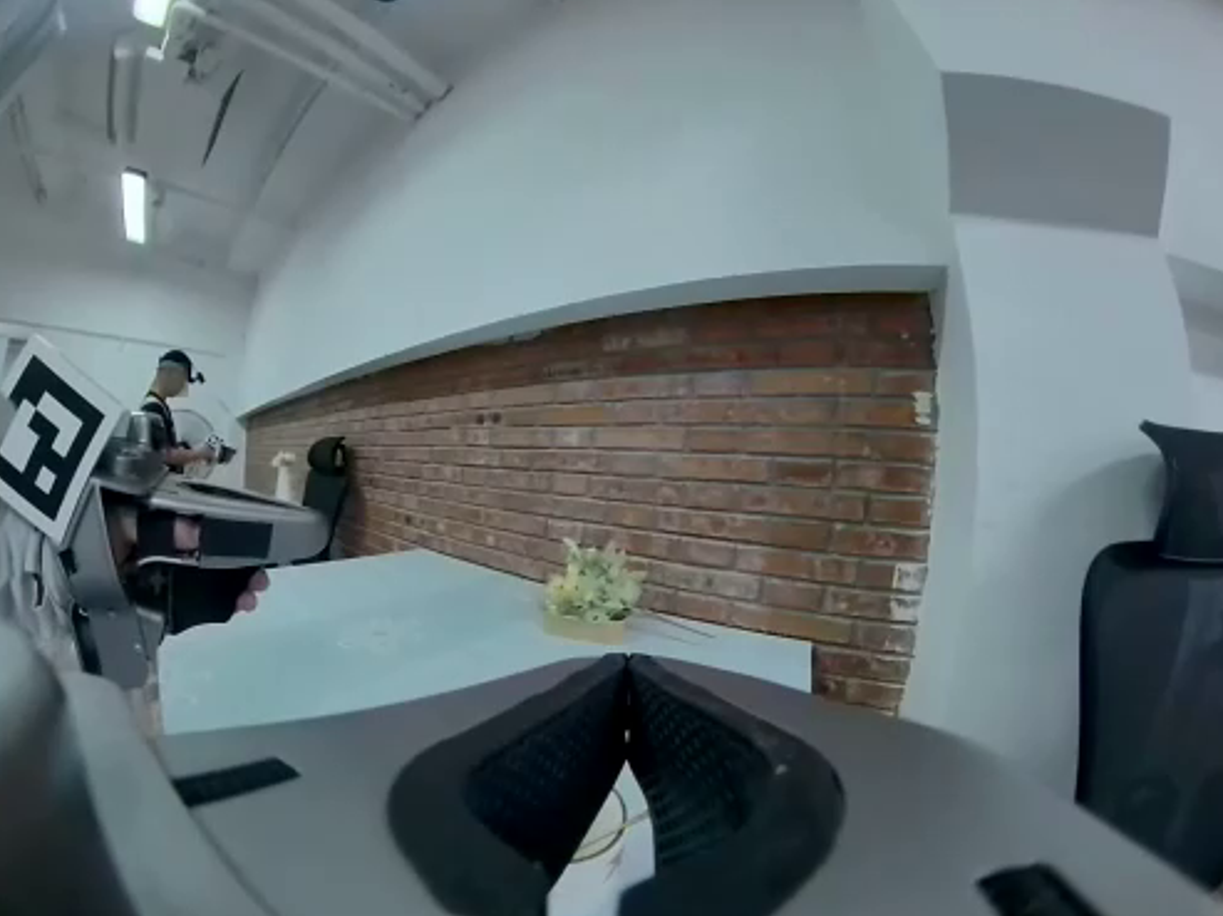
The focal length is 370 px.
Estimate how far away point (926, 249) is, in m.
0.464
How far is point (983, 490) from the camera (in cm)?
38.7
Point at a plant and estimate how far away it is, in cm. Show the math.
Position in the image: (596, 587)
Edges: (587, 621), (603, 546)
Span in the image = sqrt((603 - 587)**2 + (621 - 546)**2) = 77 px
Physical span ~ 14.1 cm
Distance from the camera = focal length * physical span / span in the image = 370 * 14.1 / 77 = 67.8 cm
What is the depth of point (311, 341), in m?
1.588
